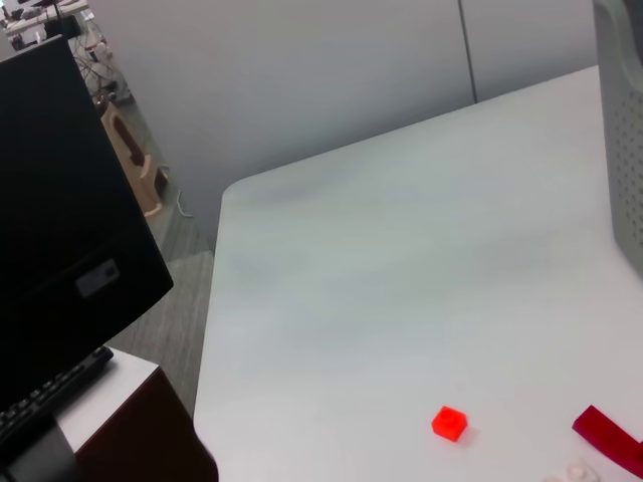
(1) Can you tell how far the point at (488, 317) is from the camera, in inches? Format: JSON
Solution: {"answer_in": 17.4}
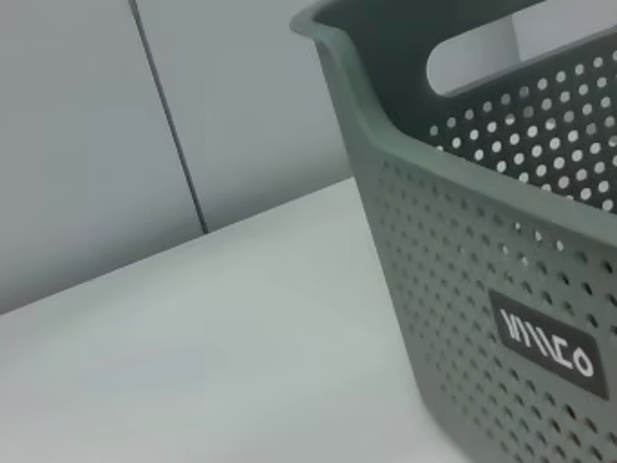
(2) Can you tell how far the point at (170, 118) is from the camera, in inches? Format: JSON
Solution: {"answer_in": 31.0}
